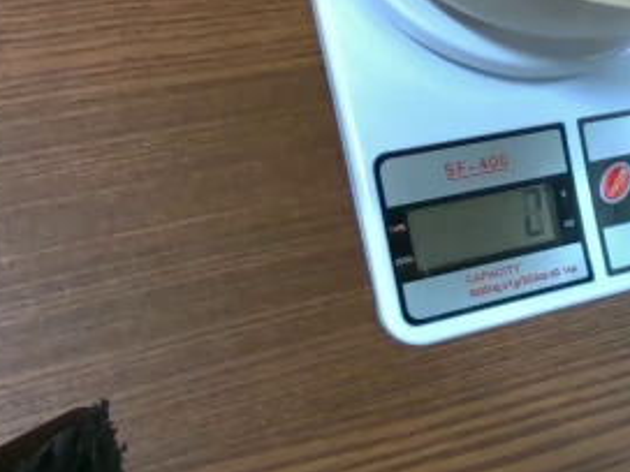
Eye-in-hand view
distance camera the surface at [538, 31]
It's about 7.9 inches away.
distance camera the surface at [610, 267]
It's about 9.7 inches away.
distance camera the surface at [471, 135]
It's about 9.5 inches away.
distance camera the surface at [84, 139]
It's about 10.0 inches away.
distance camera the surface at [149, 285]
It's about 9.8 inches away.
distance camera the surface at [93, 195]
It's about 9.9 inches away.
